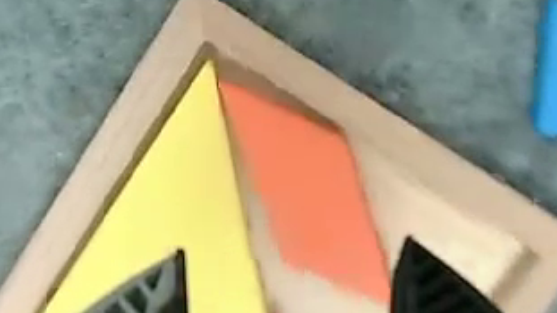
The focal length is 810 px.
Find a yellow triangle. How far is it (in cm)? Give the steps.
Location: (178, 201)
Edges: (109, 210), (266, 312)
Apparent size = √((266 - 109)² + (312 - 210)²) = 187 px
True size ≈ 4.5 cm
Distance from the camera = focal length × true size / apparent size = 810 × 4.5 / 187 = 19.5 cm
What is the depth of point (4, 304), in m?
0.202
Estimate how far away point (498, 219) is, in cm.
18.8
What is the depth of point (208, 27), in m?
0.179
